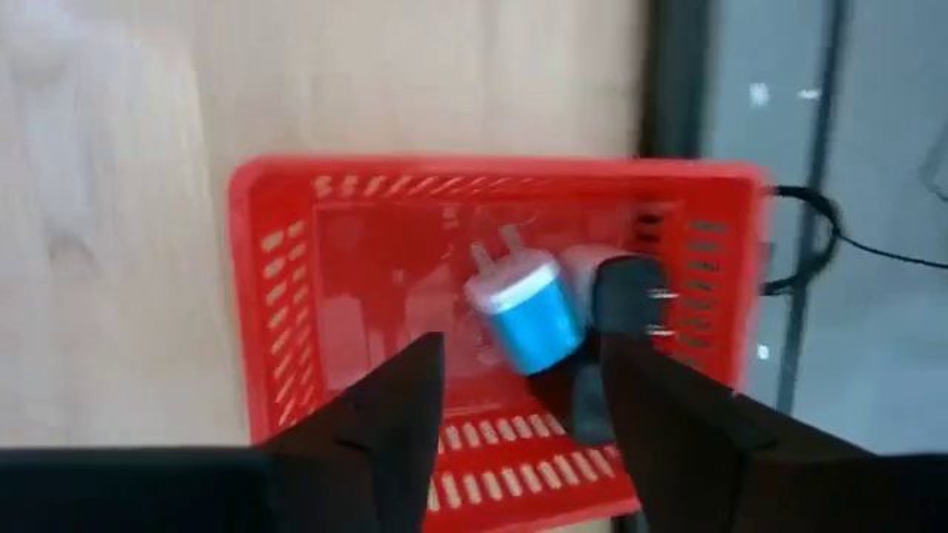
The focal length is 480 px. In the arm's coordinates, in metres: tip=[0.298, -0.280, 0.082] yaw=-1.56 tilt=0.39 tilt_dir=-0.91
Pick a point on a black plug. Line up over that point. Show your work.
Black plug: pixel (634, 301)
Spot straight below the gripper: (443, 295)
Error right in the picture ≈ 0.058 m
Error up in the picture ≈ 0.001 m
Picture right, in the arm's axes = (cos(yaw), sin(yaw)) = (cos(-1.56), sin(-1.56)) = (0.011, -1.000)
Picture up, in the arm's axes = (-sin(yaw), cos(yaw)) = (1.000, 0.011)
Move = error right × picture right + error up × picture up = 0.058 × (0.011, -1.000) + 0.001 × (1.000, 0.011) = (0.002, -0.058) m
Goal = tip + move = (0.298, -0.280) + (0.002, -0.058) = (0.300, -0.338) m
Length of the move = √(0.002² + (-0.058)²) = 0.058 m
Lined up before the move (within 0.02 m)? 0.058 ≥ 0.02, so no
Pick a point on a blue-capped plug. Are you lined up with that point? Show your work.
Blue-capped plug: pixel (528, 314)
Spot straight below the gripper: (443, 295)
Error right in the picture ≈ 0.020 m
Error up in the picture ≈ -0.002 m
Picture right, in the arm's axes = (cos(yaw), sin(yaw)) = (cos(-1.56), sin(-1.56)) = (0.011, -1.000)
Picture up, in the arm's axes = (-sin(yaw), cos(yaw)) = (1.000, 0.011)
Move = error right × picture right + error up × picture up = 0.020 × (0.011, -1.000) + (-0.002) × (1.000, 0.011) = (-0.002, -0.020) m
Goal = tip + move = (0.298, -0.280) + (-0.002, -0.020) = (0.296, -0.300) m
Length of the move = √((-0.002)² + (-0.020)²) = 0.02010 m
Lined up (within 0.02 m)? 0.02010 ≥ 0.02, so no
